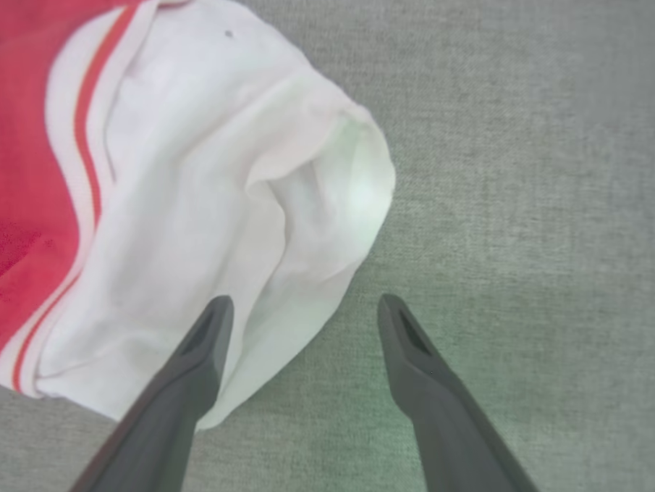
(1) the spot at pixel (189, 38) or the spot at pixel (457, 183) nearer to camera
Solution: The spot at pixel (189, 38).
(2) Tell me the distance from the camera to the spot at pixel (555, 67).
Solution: About 0.138m.
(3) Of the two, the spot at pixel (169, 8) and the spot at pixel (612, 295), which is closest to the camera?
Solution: The spot at pixel (169, 8).
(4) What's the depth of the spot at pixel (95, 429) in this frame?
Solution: About 0.124m.
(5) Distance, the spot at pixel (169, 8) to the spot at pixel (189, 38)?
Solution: About 0.014m.
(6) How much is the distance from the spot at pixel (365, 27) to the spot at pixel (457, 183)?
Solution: About 0.069m.
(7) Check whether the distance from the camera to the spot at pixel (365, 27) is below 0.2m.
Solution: Yes.
